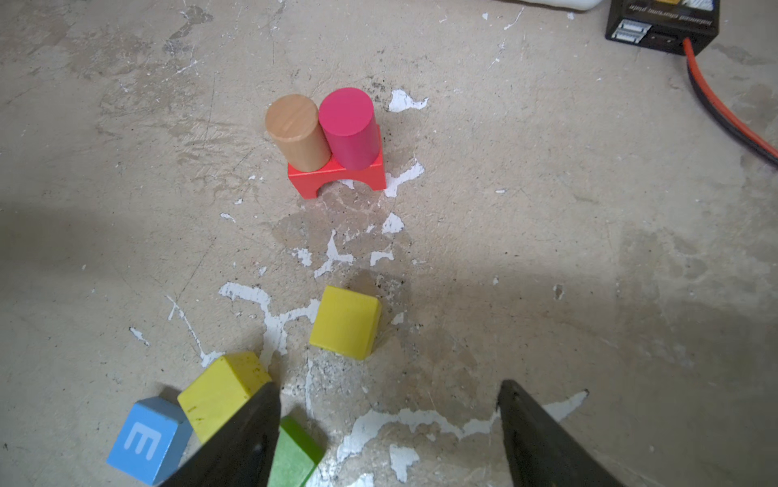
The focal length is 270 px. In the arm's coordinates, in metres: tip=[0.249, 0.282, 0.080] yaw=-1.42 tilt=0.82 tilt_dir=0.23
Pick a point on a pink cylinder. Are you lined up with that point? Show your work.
Pink cylinder: at (347, 114)
Going straight down, the gripper lands at: (395, 376)
Offset right in the picture ≈ -0.021 m
Offset up in the picture ≈ 0.123 m
Picture right, in the arm's axes = (cos(yaw), sin(yaw)) = (cos(-1.42), sin(-1.42)) = (0.150, -0.989)
Picture up, in the arm's axes = (-sin(yaw), cos(yaw)) = (0.989, 0.150)
Move = offset right × picture right + offset up × picture up = -0.021 × (0.150, -0.989) + 0.123 × (0.989, 0.150) = (0.118, 0.039) m
Goal = tip + move = (0.249, 0.282) + (0.118, 0.039) = (0.367, 0.321) m
Distance to move = √(0.118² + 0.039²) = 0.124 m
Lined up (within 0.02 m)? 0.124 ≥ 0.02, so no
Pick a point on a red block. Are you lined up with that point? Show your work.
Red block: at (306, 181)
Going straight down, the gripper lands at: (395, 376)
Offset right in the picture ≈ -0.055 m
Offset up in the picture ≈ 0.110 m
Picture right, in the arm's axes = (cos(yaw), sin(yaw)) = (cos(-1.42), sin(-1.42)) = (0.150, -0.989)
Picture up, in the arm's axes = (-sin(yaw), cos(yaw)) = (0.989, 0.150)
Move = offset right × picture right + offset up × picture up = -0.055 × (0.150, -0.989) + 0.110 × (0.989, 0.150) = (0.101, 0.071) m
Goal = tip + move = (0.249, 0.282) + (0.101, 0.071) = (0.350, 0.353) m
Distance to move = √(0.101² + 0.071²) = 0.123 m
Lined up (within 0.02 m)? 0.123 ≥ 0.02, so no
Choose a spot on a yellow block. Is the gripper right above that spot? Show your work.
Yellow block: at (220, 391)
Going straight down, the gripper lands at: (395, 376)
Offset right in the picture ≈ -0.087 m
Offset up in the picture ≈ -0.004 m
Picture right, in the arm's axes = (cos(yaw), sin(yaw)) = (cos(-1.42), sin(-1.42)) = (0.150, -0.989)
Picture up, in the arm's axes = (-sin(yaw), cos(yaw)) = (0.989, 0.150)
Move = offset right × picture right + offset up × picture up = -0.087 × (0.150, -0.989) + (-0.004) × (0.989, 0.150) = (-0.017, 0.085) m
Goal = tip + move = (0.249, 0.282) + (-0.017, 0.085) = (0.232, 0.367) m
Distance to move = √((-0.017)² + 0.085²) = 0.087 m
Lined up (within 0.02 m)? 0.087 ≥ 0.02, so no
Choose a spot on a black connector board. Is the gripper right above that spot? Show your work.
Black connector board: at (655, 24)
Going straight down, the gripper lands at: (395, 376)
Offset right in the picture ≈ 0.198 m
Offset up in the picture ≈ 0.228 m
Picture right, in the arm's axes = (cos(yaw), sin(yaw)) = (cos(-1.42), sin(-1.42)) = (0.150, -0.989)
Picture up, in the arm's axes = (-sin(yaw), cos(yaw)) = (0.989, 0.150)
Move = offset right × picture right + offset up × picture up = 0.198 × (0.150, -0.989) + 0.228 × (0.989, 0.150) = (0.255, -0.162) m
Goal = tip + move = (0.249, 0.282) + (0.255, -0.162) = (0.504, 0.120) m
Distance to move = √(0.255² + (-0.162)²) = 0.302 m
Lined up (within 0.02 m)? 0.302 ≥ 0.02, so no
